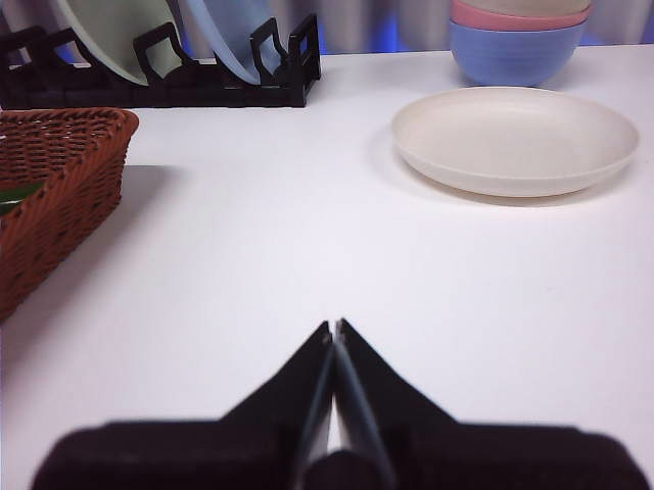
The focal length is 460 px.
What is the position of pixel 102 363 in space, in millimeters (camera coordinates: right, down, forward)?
(-126, 65, 251)

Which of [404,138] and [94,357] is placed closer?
[94,357]

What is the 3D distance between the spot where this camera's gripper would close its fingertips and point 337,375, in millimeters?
10

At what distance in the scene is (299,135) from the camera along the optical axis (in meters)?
0.49

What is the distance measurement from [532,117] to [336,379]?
0.42 m

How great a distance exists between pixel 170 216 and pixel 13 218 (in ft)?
0.42

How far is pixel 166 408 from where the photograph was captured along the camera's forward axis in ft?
0.74

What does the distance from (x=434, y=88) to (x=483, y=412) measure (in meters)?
0.46

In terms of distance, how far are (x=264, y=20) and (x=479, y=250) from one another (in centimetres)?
47.4

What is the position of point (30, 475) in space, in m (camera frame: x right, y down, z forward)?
(-0.135, 0.102, 0.202)

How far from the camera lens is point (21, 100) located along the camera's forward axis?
1.967 ft

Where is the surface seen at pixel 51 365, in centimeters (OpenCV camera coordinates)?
(-15.4, 6.7, 25.1)

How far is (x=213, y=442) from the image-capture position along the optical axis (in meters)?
0.06

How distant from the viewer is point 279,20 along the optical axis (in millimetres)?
718

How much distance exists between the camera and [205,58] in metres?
0.77

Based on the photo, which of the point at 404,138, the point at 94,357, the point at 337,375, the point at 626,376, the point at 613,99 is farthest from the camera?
the point at 613,99

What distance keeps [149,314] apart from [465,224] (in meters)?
0.22

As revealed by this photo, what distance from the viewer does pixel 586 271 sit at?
28.5 centimetres

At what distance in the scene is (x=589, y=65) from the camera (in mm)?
609

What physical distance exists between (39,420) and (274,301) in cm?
13.1

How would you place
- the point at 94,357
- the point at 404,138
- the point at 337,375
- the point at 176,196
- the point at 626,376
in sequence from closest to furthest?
1. the point at 337,375
2. the point at 626,376
3. the point at 94,357
4. the point at 176,196
5. the point at 404,138

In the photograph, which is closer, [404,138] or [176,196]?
[176,196]

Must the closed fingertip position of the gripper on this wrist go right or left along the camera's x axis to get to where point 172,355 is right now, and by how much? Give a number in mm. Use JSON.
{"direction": "left", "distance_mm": 90}

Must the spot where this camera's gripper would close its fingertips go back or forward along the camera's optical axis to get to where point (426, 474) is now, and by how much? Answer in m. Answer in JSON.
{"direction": "back", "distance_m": 0.070}

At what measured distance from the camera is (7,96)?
23.51 inches

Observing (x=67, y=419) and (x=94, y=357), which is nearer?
(x=67, y=419)

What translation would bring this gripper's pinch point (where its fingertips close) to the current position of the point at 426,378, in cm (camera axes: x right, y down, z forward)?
(4.5, 3.8, 10.7)
